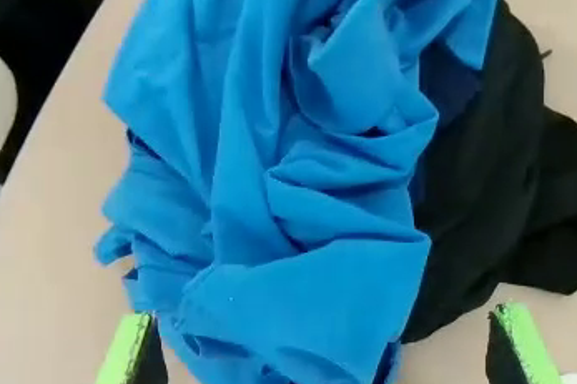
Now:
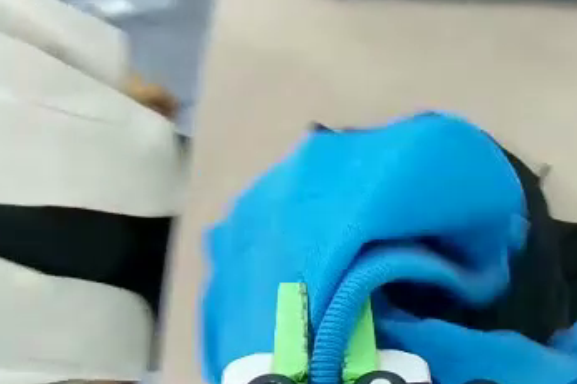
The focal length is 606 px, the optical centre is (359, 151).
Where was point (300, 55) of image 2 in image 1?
out of view
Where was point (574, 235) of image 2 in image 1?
[561, 127]
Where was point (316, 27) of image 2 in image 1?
out of view
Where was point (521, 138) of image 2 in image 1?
[529, 16]
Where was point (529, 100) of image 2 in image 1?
out of view
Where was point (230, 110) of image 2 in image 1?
out of view
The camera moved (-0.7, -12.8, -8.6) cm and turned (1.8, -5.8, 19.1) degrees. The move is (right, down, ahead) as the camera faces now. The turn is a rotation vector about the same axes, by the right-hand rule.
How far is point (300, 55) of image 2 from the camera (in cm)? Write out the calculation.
In image 1: out of view, so can't triangulate
Estimated depth ≈ 60.9 cm
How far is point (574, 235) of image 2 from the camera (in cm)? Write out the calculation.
In image 1: (561, 127)
Lens distortion: too large to triangulate
Estimated depth ≈ 49.0 cm
